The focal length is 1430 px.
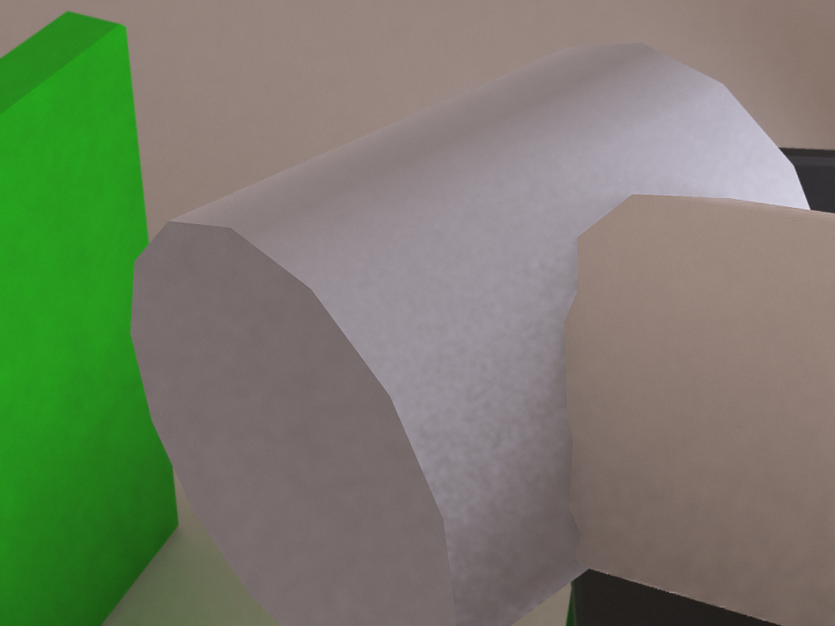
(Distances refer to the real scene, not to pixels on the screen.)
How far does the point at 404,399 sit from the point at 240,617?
1.64 metres

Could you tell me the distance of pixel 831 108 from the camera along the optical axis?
9.461 feet

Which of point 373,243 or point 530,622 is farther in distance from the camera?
point 530,622

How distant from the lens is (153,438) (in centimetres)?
179.5

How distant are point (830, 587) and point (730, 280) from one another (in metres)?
0.06

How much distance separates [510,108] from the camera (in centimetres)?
29.5

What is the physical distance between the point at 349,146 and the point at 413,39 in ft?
9.24

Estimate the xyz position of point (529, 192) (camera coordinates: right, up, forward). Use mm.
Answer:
(21, 23, 273)

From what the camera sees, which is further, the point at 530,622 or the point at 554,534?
the point at 530,622

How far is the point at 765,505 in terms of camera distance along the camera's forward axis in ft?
0.80

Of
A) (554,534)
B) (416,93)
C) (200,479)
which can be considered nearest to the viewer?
(554,534)

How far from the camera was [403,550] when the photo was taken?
25.9 cm

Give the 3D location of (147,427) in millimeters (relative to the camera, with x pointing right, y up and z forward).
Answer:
(-335, -142, 1770)

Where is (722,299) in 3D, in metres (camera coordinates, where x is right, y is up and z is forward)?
(0.054, 0.002, 0.253)

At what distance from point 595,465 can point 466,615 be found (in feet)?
0.12

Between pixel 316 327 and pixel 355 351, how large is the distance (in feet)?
0.04

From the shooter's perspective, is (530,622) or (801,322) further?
(530,622)

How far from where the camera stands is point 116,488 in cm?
173.8

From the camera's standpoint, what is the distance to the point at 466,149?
0.926ft

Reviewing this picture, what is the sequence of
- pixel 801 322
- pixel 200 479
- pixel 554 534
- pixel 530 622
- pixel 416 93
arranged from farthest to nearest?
pixel 416 93
pixel 530 622
pixel 200 479
pixel 554 534
pixel 801 322

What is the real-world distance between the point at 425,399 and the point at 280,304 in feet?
0.11

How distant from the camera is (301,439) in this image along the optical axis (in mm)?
272

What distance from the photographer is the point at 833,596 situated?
0.25 m
